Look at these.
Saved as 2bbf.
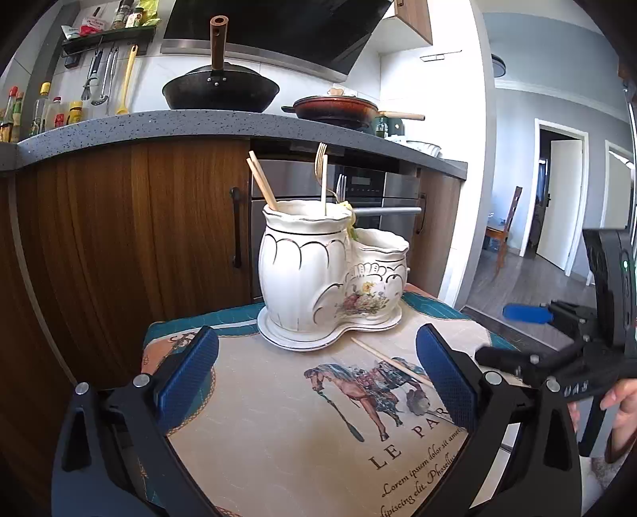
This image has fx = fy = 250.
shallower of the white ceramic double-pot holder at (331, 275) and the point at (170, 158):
the white ceramic double-pot holder at (331, 275)
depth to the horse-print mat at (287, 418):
0.177 meters
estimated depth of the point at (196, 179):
0.362 meters
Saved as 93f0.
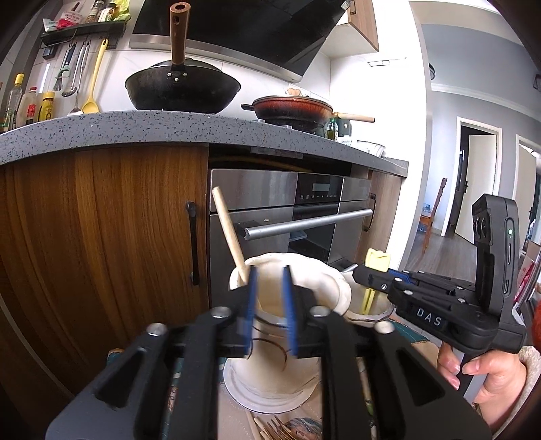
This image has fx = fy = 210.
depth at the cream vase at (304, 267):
0.164 meters
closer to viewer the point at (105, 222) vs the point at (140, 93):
the point at (105, 222)
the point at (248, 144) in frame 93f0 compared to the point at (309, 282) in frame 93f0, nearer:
the point at (309, 282) in frame 93f0
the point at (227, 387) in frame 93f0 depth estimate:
0.159 meters
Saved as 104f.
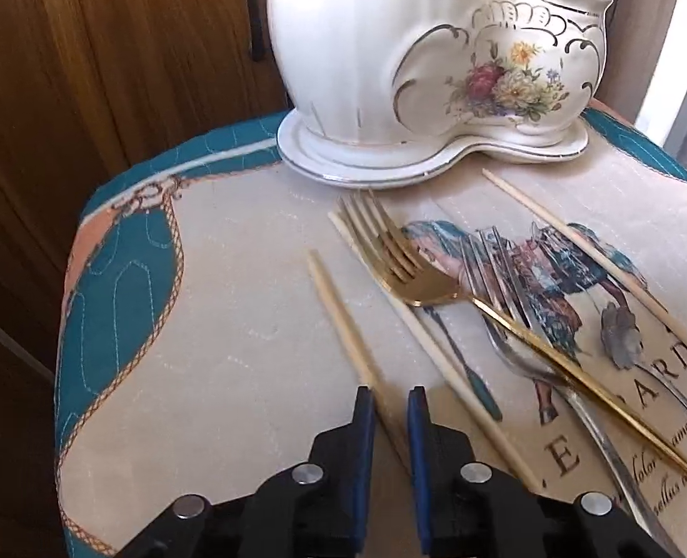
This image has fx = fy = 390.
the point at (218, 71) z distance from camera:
0.336 meters
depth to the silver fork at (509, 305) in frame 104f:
0.146 meters
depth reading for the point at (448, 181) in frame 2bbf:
0.913 meters
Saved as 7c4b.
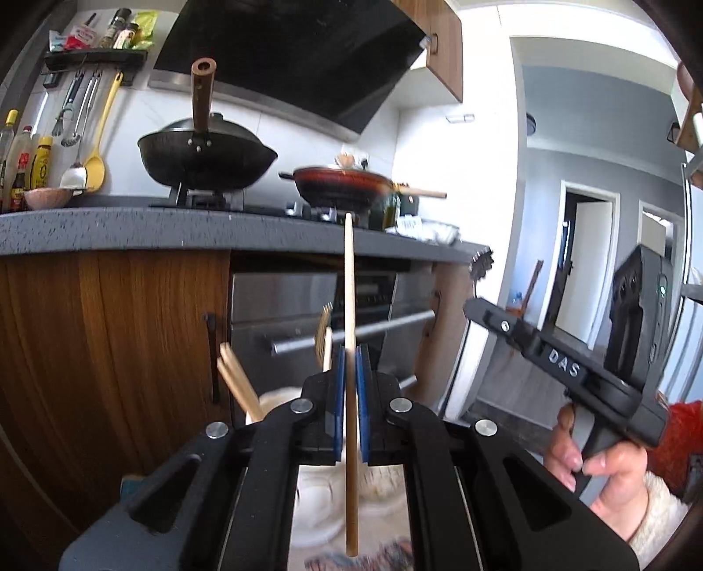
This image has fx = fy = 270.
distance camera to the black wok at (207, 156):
0.424 meters
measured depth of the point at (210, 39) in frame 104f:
0.307 meters
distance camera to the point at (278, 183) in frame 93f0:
0.418 meters
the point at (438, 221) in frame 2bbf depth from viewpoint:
0.936 meters
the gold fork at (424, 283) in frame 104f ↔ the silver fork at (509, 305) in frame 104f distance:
0.036 meters
